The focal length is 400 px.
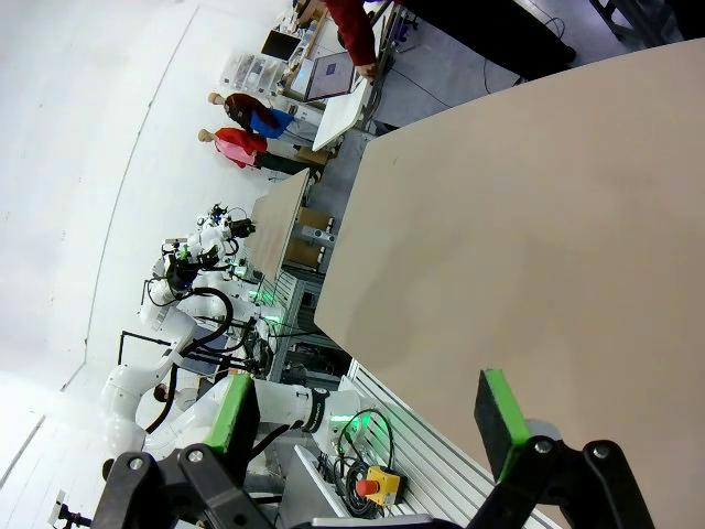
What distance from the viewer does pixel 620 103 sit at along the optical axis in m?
0.409

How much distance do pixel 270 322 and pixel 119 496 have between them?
84.05 inches

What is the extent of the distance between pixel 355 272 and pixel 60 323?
484.7cm

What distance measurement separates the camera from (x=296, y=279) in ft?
6.936

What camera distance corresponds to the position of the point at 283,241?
2.068m

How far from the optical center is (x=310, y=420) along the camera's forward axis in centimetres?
101.9

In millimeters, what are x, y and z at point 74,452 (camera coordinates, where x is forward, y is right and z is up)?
(2904, -2698, -1742)

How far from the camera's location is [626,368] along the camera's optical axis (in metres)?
0.340

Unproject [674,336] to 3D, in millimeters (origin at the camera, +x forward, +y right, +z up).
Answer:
(298, 314, -63)

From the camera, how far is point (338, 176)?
4815 millimetres

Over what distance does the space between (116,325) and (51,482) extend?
2.358m

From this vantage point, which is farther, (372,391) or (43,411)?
(43,411)

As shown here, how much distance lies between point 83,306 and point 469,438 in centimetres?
510.1

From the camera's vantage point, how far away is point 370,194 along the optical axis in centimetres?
108.9

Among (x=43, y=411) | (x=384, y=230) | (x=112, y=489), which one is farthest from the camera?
(x=43, y=411)

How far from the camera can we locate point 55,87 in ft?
11.525

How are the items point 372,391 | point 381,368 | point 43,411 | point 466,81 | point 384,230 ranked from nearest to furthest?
point 381,368 → point 384,230 → point 372,391 → point 466,81 → point 43,411

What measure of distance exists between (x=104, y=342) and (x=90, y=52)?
365.5cm

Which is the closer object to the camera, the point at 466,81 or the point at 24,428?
the point at 466,81

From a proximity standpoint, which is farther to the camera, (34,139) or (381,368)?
(34,139)

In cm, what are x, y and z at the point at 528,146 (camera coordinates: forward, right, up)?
(56.5, 27.2, 19.7)

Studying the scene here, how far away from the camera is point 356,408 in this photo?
3.488ft

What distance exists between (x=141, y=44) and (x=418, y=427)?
201.53 inches
